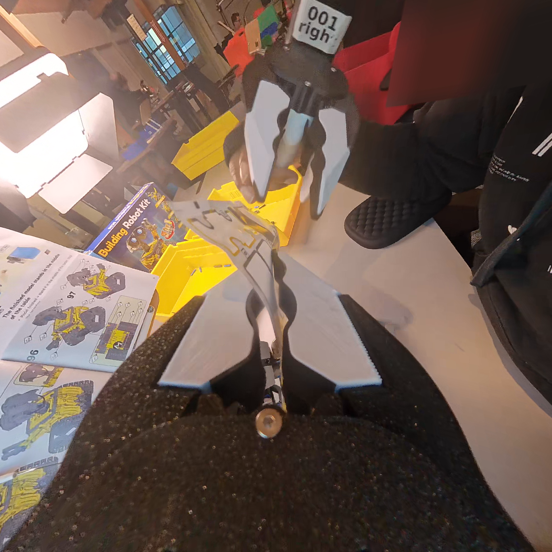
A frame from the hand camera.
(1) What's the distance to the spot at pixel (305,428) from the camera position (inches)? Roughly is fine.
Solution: The camera is 2 in from the spot at pixel (305,428).
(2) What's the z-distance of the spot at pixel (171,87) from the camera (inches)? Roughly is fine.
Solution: 163 in or so.
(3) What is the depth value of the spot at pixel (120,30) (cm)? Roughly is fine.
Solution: Its depth is about 451 cm.
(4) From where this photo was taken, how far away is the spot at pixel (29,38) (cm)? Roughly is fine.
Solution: It's about 283 cm away.
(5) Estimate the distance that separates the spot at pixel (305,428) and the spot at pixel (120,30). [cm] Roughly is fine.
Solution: Around 723 cm.
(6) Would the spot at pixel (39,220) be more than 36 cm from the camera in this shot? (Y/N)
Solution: Y
